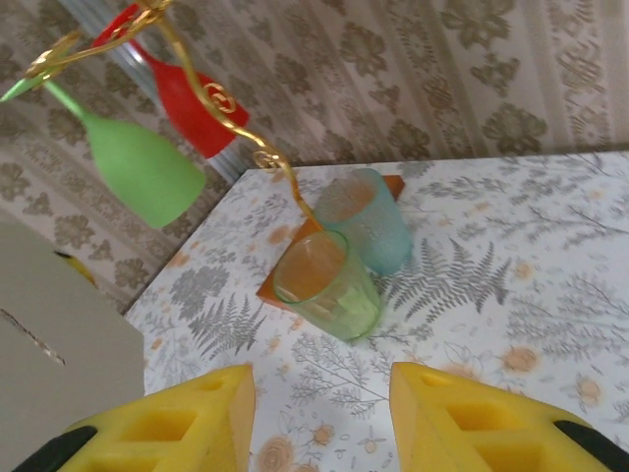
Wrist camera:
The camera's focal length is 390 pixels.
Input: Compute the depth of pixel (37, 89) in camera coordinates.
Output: around 26.2 in
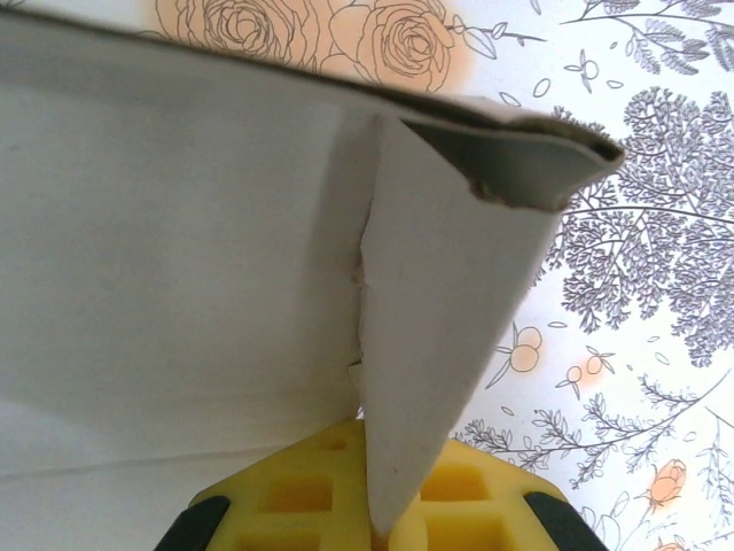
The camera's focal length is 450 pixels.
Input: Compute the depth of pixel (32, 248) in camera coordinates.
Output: around 3.5 in
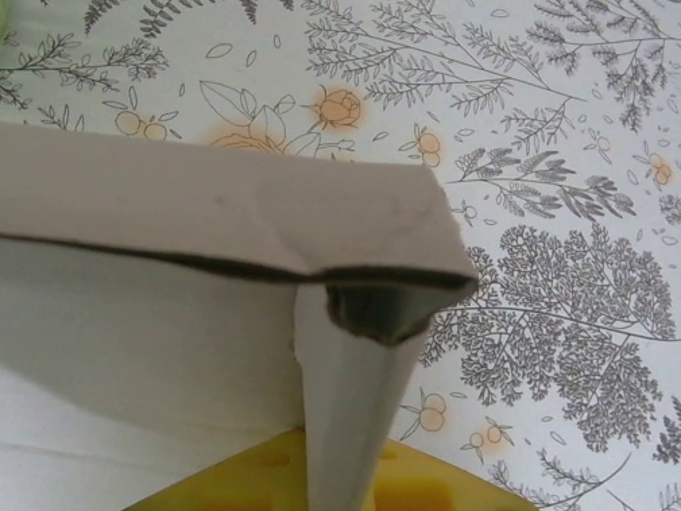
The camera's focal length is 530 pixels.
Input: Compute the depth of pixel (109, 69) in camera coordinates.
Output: around 7.8 in
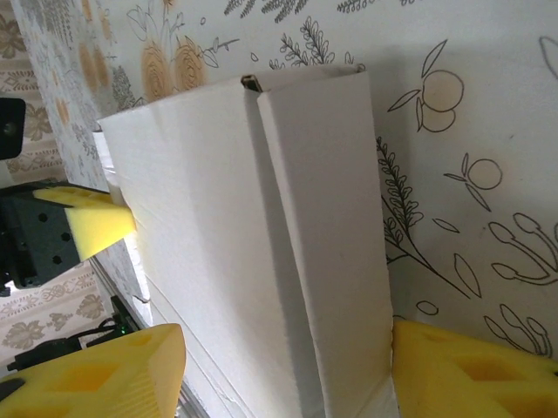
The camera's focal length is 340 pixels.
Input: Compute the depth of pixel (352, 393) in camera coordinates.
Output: around 3.3 in
